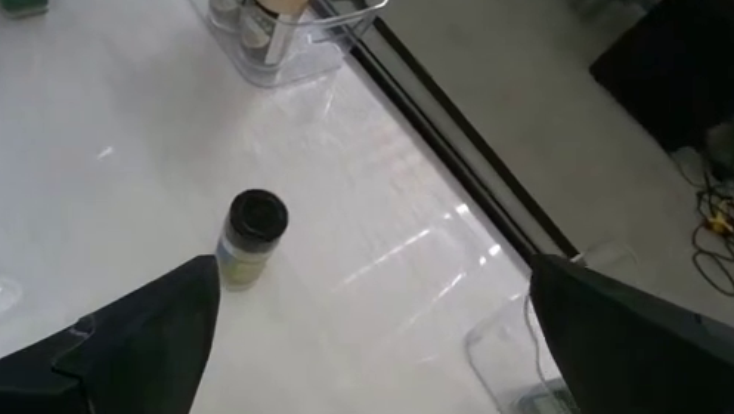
<question>Identify the one closer to the camera: the point at [182, 373] or the point at [268, 181].</question>
<answer>The point at [182, 373]</answer>
<question>What's the camera depth reading for the point at [629, 151]? No need to be exact.</question>
<answer>250 cm</answer>
<question>Quick one: depth of the point at [721, 281]? No need to be exact.</question>
<answer>227 cm</answer>
<question>What's the difference between how far the point at [551, 82] is and how far the point at [337, 374] is from the camera? No need to be exact.</question>
<answer>211 cm</answer>
<question>distance from camera to the point at [649, 39]? No need to be exact.</question>
<answer>247 cm</answer>
<question>Straight-line distance, the point at [649, 39] to the point at [721, 281]? No need to be exact.</question>
<answer>122 cm</answer>
<question>What's the spatial distance between the point at [337, 374] and the point at [268, 181]? No need to be exact.</question>
<answer>20 cm</answer>
<question>Estimate how far the point at [629, 151] lies from the point at [551, 82] in the physical scene. No need to be exact.</question>
<answer>53 cm</answer>
